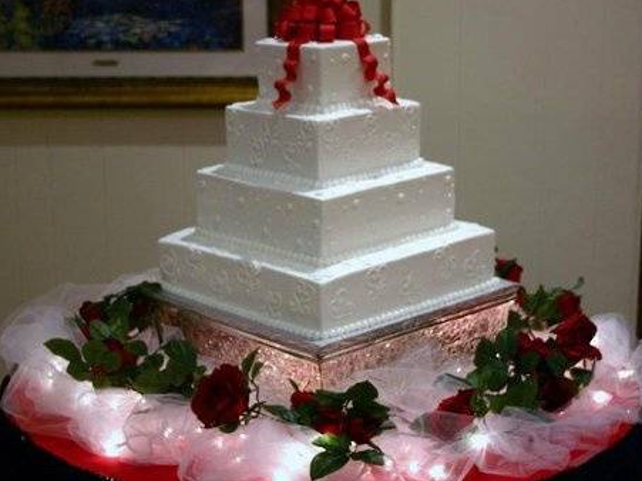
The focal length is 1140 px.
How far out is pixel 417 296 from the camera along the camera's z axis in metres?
2.41

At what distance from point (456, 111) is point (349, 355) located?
179cm

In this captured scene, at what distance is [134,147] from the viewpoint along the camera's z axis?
393 cm

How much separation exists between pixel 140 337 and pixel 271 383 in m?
0.39

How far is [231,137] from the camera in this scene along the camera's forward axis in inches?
97.9

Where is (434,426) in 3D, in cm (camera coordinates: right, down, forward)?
(20, 33, 205)

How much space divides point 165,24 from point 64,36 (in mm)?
345

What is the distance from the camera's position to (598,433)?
2.16m

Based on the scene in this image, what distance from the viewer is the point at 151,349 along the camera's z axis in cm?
249

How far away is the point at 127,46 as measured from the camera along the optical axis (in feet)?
12.5

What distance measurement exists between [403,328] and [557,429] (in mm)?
387

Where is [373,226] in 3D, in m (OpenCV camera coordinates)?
(0.11, -0.03, 2.36)

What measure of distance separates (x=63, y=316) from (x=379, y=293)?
0.76 metres

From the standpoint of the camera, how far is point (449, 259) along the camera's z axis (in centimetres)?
247

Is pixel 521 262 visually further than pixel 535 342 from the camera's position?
Yes

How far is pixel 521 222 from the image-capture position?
393 centimetres

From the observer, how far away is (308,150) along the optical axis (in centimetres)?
230

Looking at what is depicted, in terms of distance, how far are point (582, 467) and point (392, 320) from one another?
478 mm

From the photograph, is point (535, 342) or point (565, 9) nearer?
point (535, 342)

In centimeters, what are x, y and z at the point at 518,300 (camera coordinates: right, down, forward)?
(45, 14, 261)
